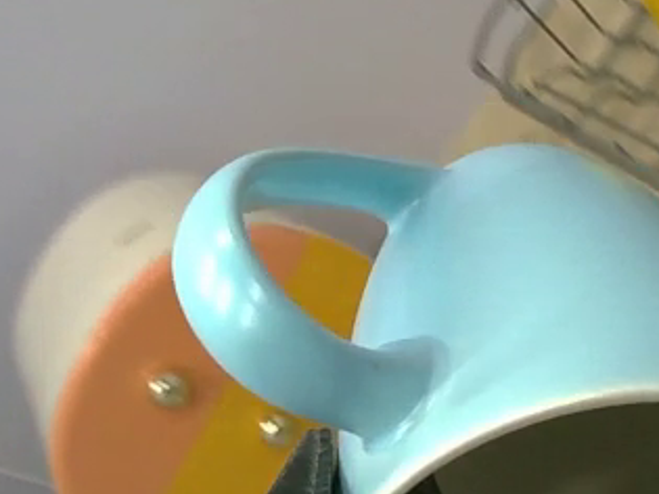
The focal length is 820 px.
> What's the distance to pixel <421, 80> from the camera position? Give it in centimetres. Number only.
68.2
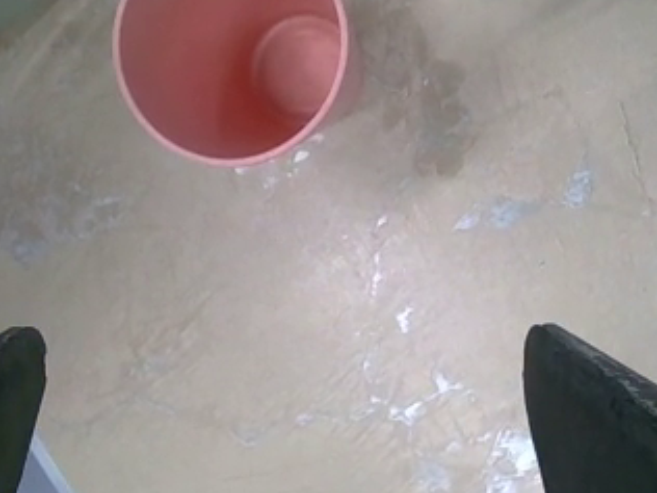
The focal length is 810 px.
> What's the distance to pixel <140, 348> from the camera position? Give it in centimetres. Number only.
44.7
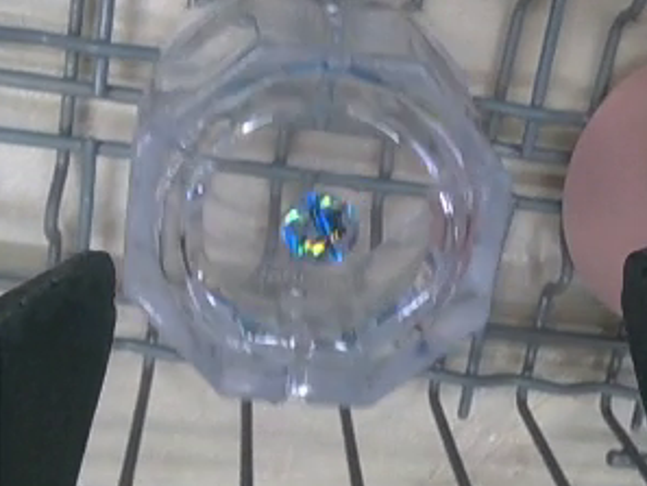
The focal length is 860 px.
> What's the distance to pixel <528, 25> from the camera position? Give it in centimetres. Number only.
23.2
